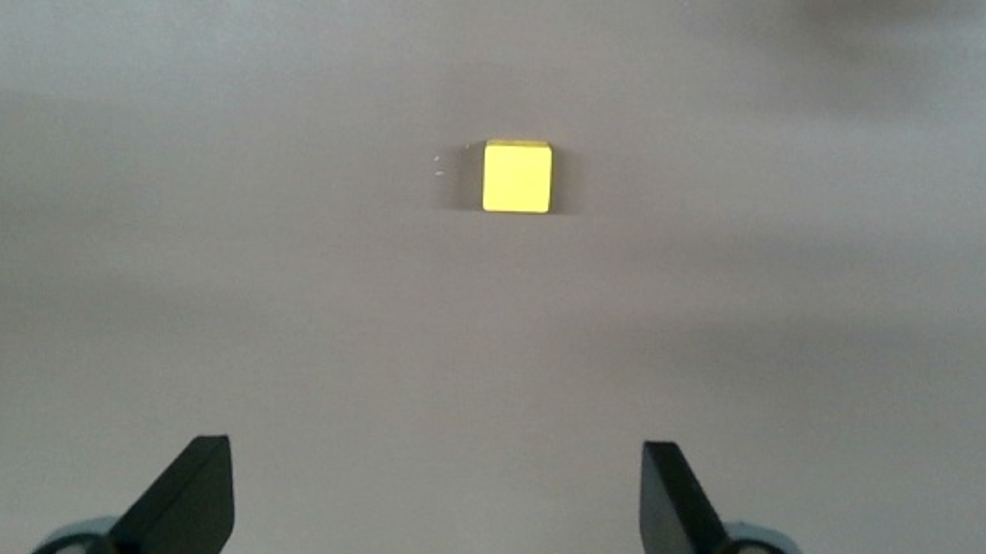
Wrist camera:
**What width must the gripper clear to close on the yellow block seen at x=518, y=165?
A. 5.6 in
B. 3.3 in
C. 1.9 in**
C

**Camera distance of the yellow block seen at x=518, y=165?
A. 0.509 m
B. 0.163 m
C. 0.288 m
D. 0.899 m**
A

